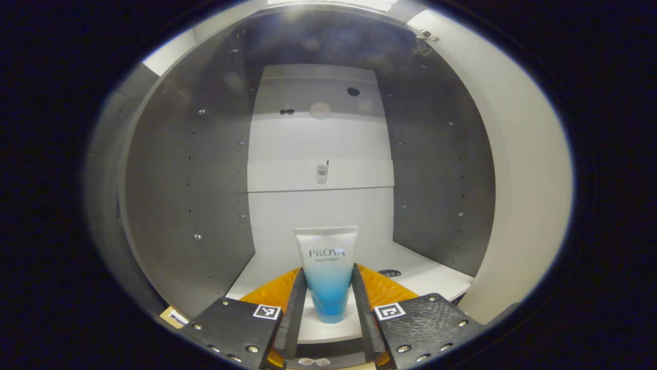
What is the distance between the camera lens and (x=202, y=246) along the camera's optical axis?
14.7 cm

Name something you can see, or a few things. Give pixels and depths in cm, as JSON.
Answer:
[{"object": "open grey cabinet", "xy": [205, 180], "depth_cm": 17.7}]

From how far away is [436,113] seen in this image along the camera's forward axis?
233 mm

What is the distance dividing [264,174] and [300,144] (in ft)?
0.40

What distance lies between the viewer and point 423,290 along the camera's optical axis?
0.17 m

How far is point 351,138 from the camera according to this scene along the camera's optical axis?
1.349ft

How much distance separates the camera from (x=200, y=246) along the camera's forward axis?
14.4 centimetres

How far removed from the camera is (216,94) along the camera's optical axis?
16.7 cm

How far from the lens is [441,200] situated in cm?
24.8

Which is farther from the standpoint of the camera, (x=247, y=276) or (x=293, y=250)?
(x=293, y=250)

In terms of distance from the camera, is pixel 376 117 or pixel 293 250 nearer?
pixel 293 250

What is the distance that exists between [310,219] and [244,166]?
211mm

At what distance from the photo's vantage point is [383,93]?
1.357ft

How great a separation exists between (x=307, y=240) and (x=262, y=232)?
0.28 meters

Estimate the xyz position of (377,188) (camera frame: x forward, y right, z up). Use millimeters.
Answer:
(412, 130, -5)

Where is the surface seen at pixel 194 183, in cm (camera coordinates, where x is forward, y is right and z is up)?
(15.0, -16.0, 0.4)

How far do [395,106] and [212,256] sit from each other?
1.750ft

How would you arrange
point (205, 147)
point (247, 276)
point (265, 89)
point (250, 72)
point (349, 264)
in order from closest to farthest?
1. point (349, 264)
2. point (205, 147)
3. point (247, 276)
4. point (250, 72)
5. point (265, 89)
